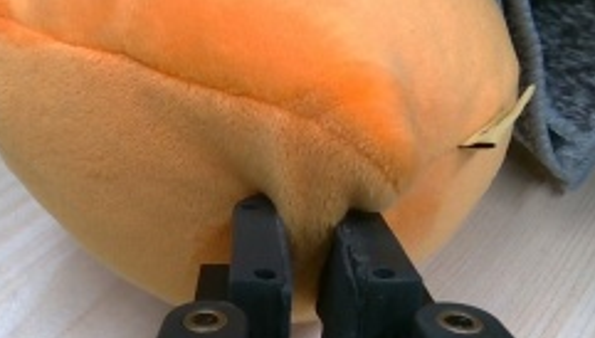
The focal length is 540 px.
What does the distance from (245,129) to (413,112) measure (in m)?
0.03

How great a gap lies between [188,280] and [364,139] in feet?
0.16

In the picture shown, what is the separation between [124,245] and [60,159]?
23 millimetres

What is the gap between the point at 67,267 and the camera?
0.16 meters

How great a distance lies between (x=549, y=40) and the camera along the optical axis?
0.17 metres

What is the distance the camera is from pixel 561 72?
6.78 inches

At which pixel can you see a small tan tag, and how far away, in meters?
[495,127], 0.127 meters

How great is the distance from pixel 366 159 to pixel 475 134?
0.162 ft

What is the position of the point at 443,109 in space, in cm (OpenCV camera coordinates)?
(3.2, -1.3, 12.1)

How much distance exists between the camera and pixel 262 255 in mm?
82

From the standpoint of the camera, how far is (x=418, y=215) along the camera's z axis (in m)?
0.12

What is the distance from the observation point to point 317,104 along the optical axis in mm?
100

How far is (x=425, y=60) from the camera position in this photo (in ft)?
0.39

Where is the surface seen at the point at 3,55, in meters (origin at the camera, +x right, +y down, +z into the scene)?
(-0.053, -0.021, 0.094)

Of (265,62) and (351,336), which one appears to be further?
(265,62)

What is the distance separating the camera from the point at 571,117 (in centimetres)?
18.0

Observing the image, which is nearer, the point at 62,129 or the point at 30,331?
the point at 62,129

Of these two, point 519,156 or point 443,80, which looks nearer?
point 443,80
